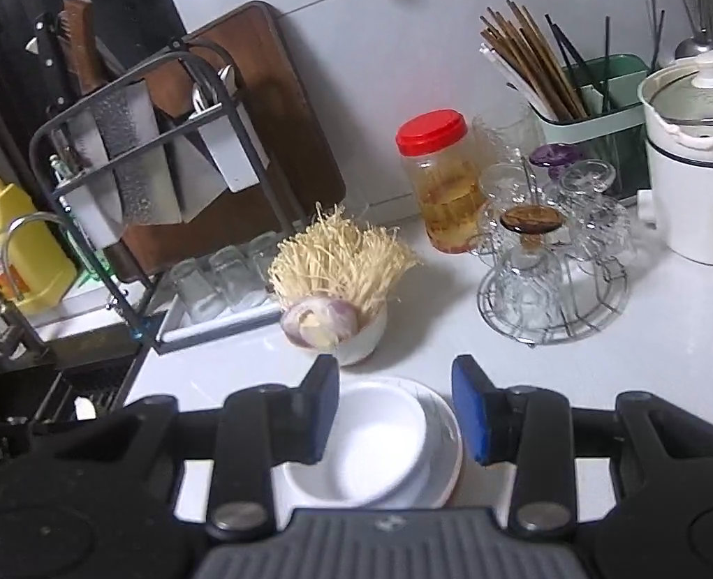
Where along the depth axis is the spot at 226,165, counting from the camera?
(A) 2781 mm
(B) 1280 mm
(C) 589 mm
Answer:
C
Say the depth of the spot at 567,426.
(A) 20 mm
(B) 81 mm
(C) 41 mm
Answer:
B
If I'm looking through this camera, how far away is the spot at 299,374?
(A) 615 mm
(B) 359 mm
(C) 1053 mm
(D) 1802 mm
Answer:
A
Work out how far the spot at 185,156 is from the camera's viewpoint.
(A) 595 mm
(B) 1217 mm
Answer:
A
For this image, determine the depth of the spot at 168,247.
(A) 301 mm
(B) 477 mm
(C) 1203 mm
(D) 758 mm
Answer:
D
